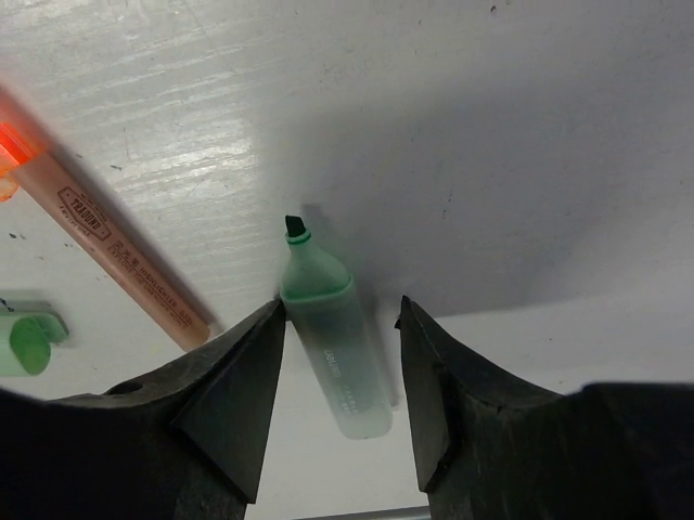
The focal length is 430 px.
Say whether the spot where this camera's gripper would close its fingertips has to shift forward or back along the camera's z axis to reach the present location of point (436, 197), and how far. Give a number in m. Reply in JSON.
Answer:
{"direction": "back", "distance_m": 0.025}

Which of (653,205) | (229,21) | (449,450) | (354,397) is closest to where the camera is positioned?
(449,450)

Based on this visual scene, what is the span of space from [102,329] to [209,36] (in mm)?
115

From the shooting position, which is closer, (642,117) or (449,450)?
(449,450)

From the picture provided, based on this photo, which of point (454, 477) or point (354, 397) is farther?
point (354, 397)

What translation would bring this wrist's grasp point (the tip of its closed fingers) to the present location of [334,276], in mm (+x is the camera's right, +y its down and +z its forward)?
(-1, -12, -17)

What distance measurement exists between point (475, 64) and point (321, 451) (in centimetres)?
17.6

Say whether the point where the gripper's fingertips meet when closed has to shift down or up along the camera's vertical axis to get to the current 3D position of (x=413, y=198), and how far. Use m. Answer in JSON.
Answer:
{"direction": "up", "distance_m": 0.036}

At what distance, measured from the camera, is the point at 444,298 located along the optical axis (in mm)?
146

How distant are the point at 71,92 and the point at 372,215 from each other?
8.6 cm

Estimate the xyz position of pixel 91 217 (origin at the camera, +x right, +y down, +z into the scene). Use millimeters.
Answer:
(-77, -12, 122)

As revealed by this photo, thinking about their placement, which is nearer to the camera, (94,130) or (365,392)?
(94,130)

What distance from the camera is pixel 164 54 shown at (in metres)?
0.103

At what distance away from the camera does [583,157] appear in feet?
0.382

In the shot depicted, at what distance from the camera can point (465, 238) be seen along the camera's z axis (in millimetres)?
132

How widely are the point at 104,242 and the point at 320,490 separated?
0.558ft

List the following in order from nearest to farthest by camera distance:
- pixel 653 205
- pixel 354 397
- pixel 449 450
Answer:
pixel 449 450
pixel 653 205
pixel 354 397

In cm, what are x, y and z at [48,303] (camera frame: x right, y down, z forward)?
(-11.0, 1.7, 15.1)

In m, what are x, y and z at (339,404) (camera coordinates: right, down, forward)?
(-0.006, 0.055, 0.159)

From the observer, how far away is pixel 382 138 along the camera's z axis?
0.114 meters

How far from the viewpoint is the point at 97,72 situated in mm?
106

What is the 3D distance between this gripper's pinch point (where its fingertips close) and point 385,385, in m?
0.044

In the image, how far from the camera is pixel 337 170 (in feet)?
0.393

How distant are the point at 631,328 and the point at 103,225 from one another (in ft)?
0.592

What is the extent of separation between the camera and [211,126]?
0.113 metres

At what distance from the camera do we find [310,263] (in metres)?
0.129
